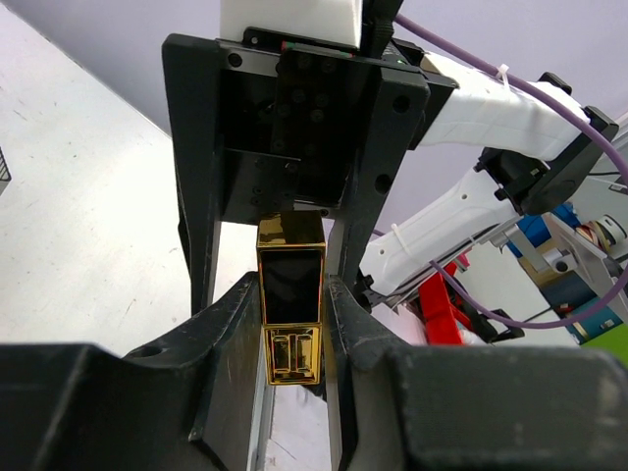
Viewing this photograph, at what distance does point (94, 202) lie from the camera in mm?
443

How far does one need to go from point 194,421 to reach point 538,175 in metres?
0.45

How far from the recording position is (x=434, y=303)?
3.352 ft

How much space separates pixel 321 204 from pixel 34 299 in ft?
0.93

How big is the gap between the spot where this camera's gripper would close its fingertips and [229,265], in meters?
0.42

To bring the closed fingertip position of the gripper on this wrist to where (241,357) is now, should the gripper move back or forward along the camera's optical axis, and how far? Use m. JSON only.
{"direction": "back", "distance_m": 0.052}

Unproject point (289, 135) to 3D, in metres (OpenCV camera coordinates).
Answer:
(-0.008, -0.047, 0.174)

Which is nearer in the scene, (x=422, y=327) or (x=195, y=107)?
(x=195, y=107)

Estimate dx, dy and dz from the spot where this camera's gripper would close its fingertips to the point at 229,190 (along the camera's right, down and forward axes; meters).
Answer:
(-0.034, -0.041, 0.045)

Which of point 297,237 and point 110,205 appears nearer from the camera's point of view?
point 297,237

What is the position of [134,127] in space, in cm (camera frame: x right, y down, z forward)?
(-26.7, -17.5, 59.5)

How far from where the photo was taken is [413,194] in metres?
0.79

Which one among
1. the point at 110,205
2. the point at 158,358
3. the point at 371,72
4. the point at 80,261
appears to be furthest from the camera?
the point at 110,205

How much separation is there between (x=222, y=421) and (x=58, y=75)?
627 mm

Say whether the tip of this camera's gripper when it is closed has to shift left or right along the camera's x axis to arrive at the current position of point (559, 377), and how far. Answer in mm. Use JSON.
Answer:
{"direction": "right", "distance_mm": 26}

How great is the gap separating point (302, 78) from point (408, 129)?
48 millimetres

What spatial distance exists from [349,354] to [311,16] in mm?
133

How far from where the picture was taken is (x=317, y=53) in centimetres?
14.9

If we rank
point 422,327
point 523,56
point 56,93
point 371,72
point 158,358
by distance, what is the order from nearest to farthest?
point 158,358 → point 371,72 → point 56,93 → point 523,56 → point 422,327

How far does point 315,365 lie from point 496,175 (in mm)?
378

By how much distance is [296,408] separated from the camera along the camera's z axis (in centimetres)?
48.0

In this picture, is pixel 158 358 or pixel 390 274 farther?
pixel 390 274

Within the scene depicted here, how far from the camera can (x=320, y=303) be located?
14.3 cm

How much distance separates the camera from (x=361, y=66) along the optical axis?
15.4cm

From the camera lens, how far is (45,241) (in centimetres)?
36.8

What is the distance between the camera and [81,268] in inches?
14.95

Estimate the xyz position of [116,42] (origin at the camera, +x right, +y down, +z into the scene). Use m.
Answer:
(-0.312, -0.322, 0.624)
